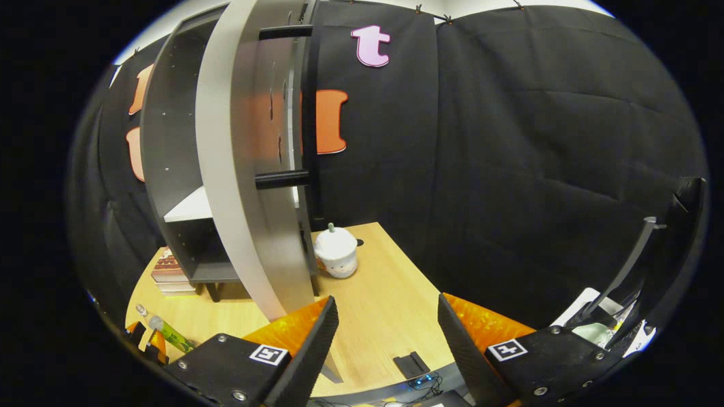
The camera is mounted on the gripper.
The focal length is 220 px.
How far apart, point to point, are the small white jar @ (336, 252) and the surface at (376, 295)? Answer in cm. 20.1
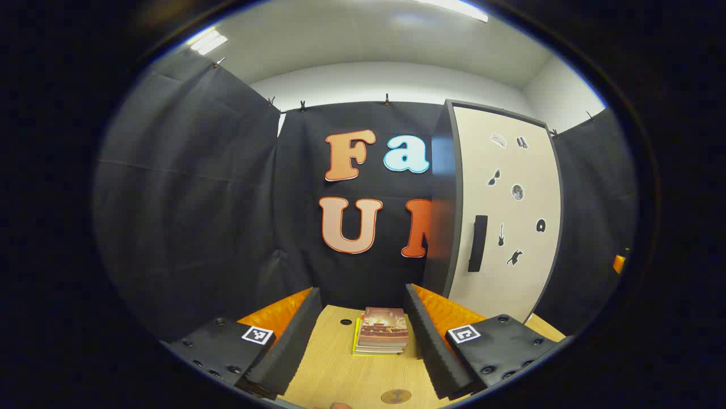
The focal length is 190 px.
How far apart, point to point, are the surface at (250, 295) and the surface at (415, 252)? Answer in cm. 84.9
